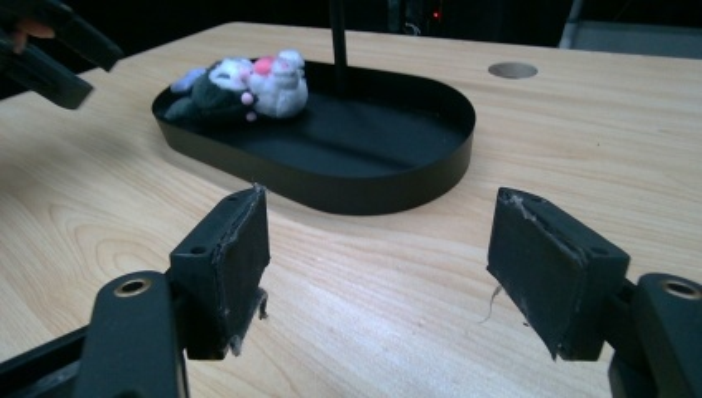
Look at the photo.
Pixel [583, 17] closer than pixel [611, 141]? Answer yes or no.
no

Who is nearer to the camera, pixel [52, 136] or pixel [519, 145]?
pixel [519, 145]

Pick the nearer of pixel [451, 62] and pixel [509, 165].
pixel [509, 165]

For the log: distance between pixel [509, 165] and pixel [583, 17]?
129.8 centimeters

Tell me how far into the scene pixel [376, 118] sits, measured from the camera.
31.5 centimeters

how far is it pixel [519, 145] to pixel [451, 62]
18.6 centimeters

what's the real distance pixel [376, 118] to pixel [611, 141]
17.9 centimeters

